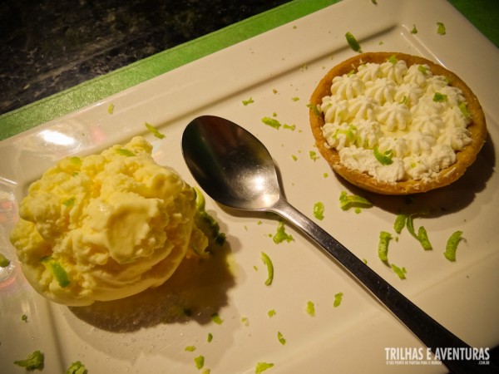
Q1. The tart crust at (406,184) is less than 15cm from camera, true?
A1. No

